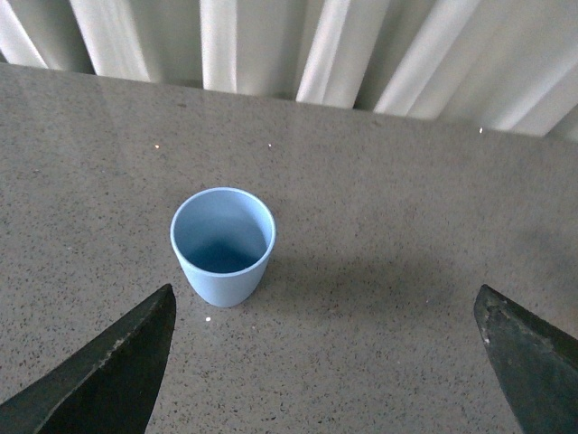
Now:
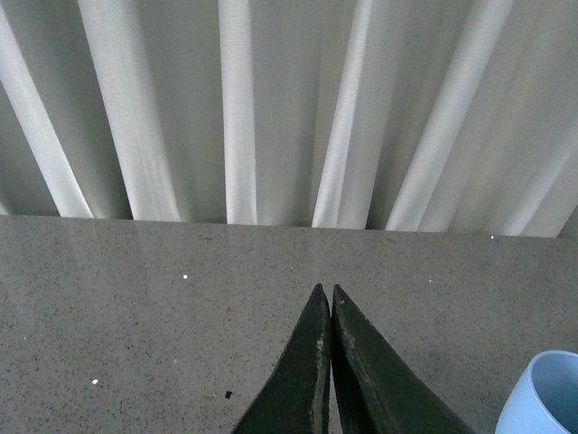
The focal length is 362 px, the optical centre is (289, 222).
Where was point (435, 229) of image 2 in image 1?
[425, 115]
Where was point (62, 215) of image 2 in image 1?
[10, 62]
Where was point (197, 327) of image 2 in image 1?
[170, 201]
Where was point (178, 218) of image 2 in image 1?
[147, 78]
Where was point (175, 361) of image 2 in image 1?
[148, 233]
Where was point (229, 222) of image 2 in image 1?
[206, 88]
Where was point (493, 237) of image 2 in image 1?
[482, 130]
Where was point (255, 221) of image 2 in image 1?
[234, 89]
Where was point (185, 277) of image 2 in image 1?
[157, 147]
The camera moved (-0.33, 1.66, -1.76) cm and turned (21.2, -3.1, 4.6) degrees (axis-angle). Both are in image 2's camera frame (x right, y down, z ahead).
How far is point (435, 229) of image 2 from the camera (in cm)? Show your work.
Match in image 1: (425, 115)
Lens distortion: small
With the camera's turn undone = (425, 115) rotated by (-21.2, 3.1, -4.6) degrees = (438, 240)
Disparity in y = 240 - 229 = 11 px
Pixels from centre = 240 - 222 = 18 px
Depth = (focal length * move down - pixels from centre * move ahead) / disparity = (362 * 1.66 - 18 * (-1.76)) / 11 = (600.92 - (-31.68)) / 11 = 632.6 / 11 = 57.5 cm
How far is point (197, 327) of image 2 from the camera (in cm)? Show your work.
Match in image 1: (170, 201)
Lens distortion: small
With the camera's turn undone = (170, 201) rotated by (-21.2, 3.1, -4.6) degrees = (190, 347)
Disparity in y = 347 - 327 = 20 px
Pixels from centre = 347 - 222 = 125 px
Depth = (focal length * move down - pixels from centre * move ahead) / disparity = (362 * 1.66 - 125 * (-1.76)) / 20 = (600.92 - (-220)) / 20 = 820.92 / 20 = 41.0 cm
